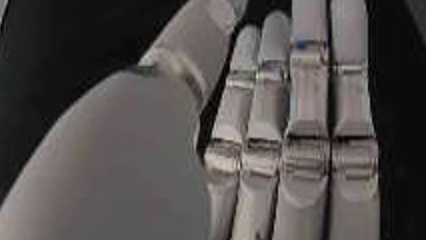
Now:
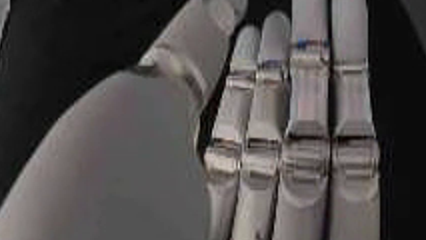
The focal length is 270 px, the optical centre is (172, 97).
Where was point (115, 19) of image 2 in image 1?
[112, 9]
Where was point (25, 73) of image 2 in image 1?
[24, 66]
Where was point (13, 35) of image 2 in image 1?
[11, 29]
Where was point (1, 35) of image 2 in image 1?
out of view
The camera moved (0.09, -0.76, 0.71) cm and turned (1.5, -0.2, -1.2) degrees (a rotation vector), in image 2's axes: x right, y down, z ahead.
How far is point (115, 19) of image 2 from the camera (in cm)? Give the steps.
In image 1: (112, 9)
Lens distortion: too large to triangulate
Depth by eye ≈ 89.0 cm
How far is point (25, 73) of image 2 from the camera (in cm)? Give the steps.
In image 1: (24, 66)
Lens distortion: too large to triangulate
Depth by eye ≈ 110.5 cm
